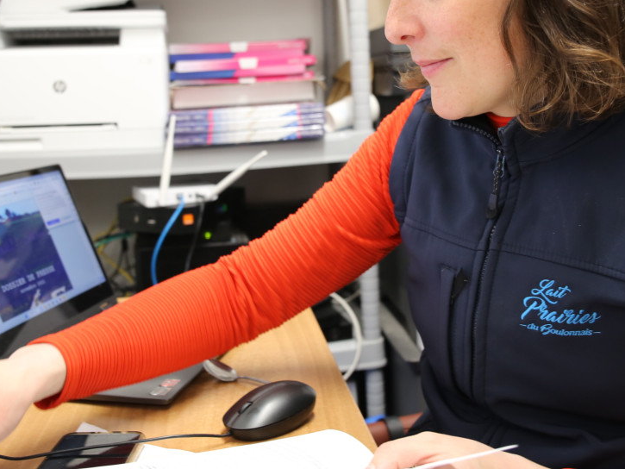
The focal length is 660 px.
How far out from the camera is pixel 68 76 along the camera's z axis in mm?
1274

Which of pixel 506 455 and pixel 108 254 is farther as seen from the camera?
pixel 108 254

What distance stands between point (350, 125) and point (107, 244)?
718 millimetres

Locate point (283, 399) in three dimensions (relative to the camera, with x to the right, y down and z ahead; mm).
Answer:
(-31, 173, 708)

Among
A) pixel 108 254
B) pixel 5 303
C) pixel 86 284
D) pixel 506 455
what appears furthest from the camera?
pixel 108 254

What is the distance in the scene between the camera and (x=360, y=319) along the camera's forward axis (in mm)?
1572

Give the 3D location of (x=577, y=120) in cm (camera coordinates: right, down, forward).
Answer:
(28, -12, 68)

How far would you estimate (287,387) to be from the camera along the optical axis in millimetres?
723

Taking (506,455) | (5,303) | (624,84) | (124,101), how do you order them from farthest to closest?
(124,101) → (5,303) → (624,84) → (506,455)

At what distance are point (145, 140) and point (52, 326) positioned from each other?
20.3 inches

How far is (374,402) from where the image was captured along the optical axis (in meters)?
1.51

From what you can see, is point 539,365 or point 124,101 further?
point 124,101

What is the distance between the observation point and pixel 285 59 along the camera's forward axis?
4.49 ft

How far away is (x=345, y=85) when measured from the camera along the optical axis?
64.5 inches

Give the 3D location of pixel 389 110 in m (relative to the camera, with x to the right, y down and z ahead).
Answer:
(0.20, -0.32, 1.66)

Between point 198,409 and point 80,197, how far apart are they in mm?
1143

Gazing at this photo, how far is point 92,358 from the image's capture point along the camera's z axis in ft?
2.30

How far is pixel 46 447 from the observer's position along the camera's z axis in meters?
0.69

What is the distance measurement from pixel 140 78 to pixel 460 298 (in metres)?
0.85

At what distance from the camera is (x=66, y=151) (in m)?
1.29

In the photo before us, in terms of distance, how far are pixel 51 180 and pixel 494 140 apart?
657 mm

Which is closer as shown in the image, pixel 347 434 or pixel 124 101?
pixel 347 434

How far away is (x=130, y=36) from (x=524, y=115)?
36.3 inches
